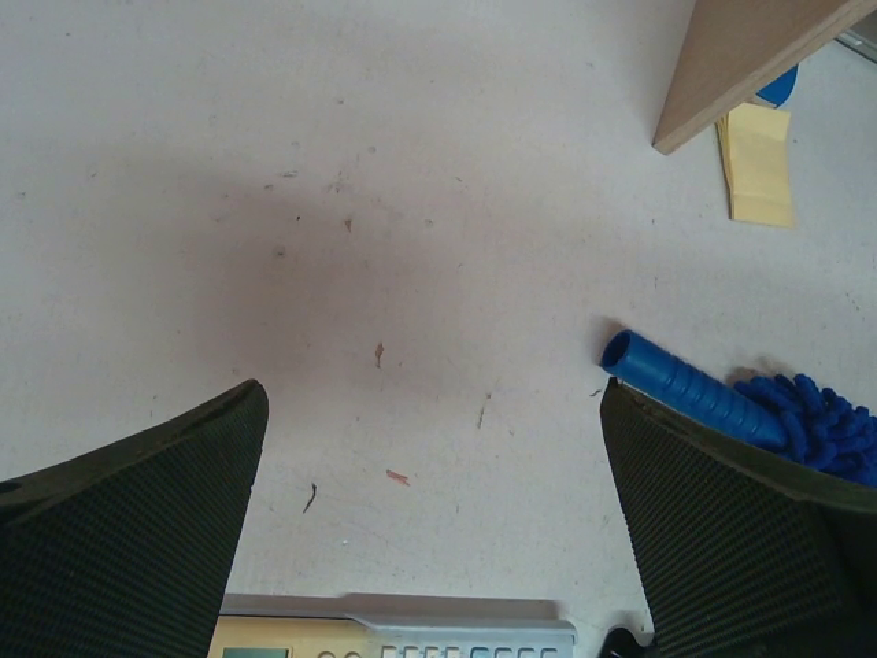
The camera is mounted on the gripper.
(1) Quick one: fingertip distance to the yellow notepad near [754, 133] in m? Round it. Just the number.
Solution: 0.31
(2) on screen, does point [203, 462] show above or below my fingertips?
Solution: below
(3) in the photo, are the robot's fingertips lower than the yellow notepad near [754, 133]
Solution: yes
